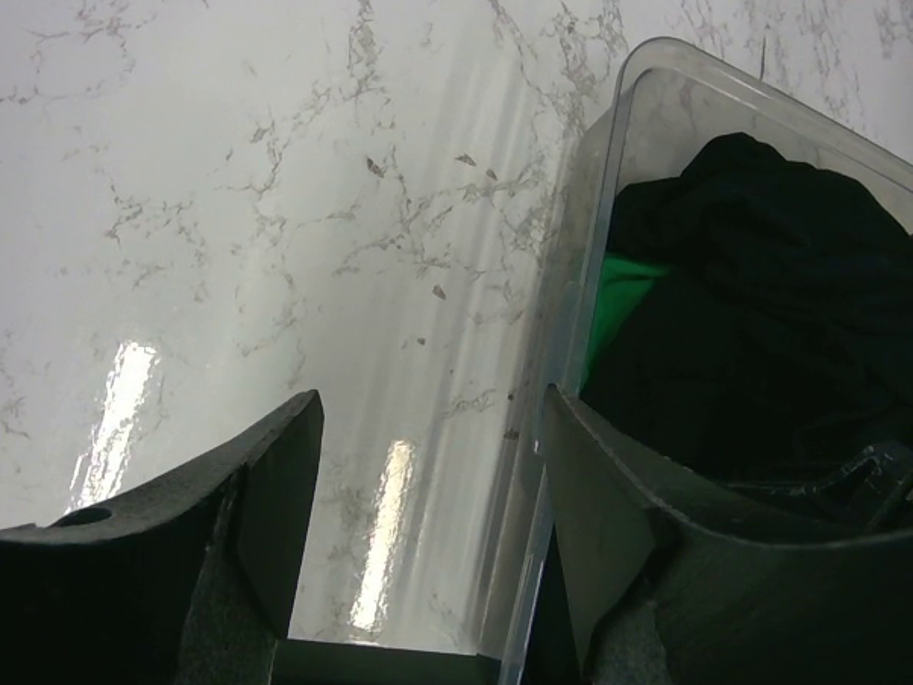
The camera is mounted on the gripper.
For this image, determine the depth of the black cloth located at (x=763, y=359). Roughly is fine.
Approx. 356 mm

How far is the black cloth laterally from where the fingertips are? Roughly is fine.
Right: 200 mm

